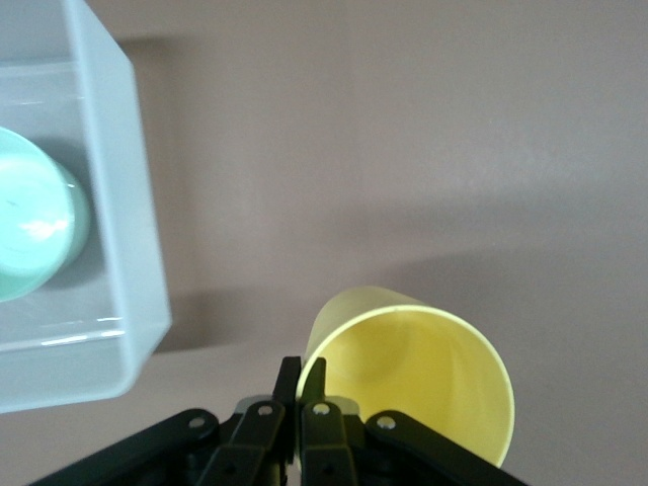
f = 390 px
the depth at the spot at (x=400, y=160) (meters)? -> 0.321
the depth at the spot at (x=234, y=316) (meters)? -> 0.318
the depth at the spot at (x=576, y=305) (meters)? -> 0.342
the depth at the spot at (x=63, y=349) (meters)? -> 0.302
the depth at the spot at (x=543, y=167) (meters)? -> 0.331
